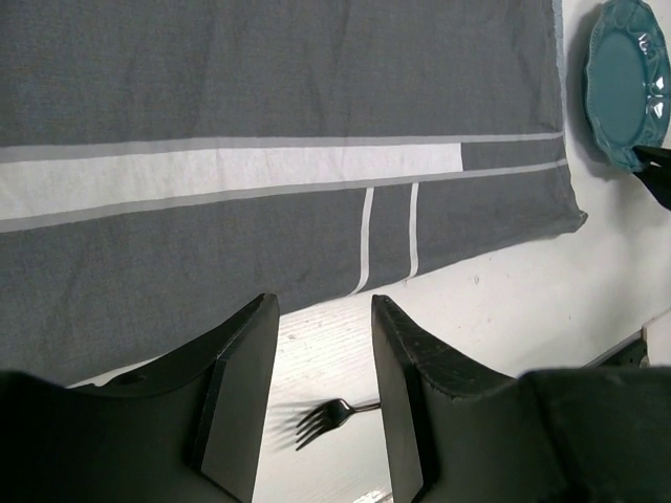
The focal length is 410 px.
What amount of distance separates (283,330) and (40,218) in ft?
0.512

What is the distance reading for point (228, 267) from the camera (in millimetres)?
259

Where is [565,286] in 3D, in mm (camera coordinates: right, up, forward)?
(266, -34, 477)

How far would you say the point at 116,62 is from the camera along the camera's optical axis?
216 mm

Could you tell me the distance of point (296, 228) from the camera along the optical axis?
0.925 feet

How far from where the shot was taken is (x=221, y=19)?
0.800 ft

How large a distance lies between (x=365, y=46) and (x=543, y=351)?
1.233ft

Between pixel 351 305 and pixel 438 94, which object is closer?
pixel 351 305

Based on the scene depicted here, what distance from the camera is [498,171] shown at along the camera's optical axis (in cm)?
39.1

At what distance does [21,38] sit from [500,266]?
0.397 m

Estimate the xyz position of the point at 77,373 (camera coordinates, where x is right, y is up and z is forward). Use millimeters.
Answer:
(-142, -63, 220)

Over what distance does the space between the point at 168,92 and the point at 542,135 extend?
0.366m

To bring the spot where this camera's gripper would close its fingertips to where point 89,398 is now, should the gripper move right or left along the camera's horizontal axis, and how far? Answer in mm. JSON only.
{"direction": "left", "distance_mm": 20}

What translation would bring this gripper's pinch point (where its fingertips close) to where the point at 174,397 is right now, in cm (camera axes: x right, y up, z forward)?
(-1.8, -0.4, -9.1)

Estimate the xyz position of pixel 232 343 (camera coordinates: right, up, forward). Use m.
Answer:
(-0.025, -0.020, 0.096)

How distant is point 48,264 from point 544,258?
44.6cm

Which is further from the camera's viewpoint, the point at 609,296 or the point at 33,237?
the point at 609,296

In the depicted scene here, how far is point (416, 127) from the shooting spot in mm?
333

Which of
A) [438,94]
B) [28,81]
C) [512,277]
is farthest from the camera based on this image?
[512,277]

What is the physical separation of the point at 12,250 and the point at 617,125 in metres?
0.611

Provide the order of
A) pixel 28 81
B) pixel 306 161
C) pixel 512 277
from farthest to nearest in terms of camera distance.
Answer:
1. pixel 512 277
2. pixel 306 161
3. pixel 28 81

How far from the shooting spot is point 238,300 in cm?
26.5

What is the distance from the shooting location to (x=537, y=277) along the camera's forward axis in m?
0.444

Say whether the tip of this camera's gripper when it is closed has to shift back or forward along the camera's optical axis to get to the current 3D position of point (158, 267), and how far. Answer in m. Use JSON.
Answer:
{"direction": "forward", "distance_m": 0.088}

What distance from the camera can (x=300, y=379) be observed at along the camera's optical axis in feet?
0.970

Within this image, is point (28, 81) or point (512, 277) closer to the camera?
point (28, 81)

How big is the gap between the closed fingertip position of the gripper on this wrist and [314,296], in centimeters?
14.5
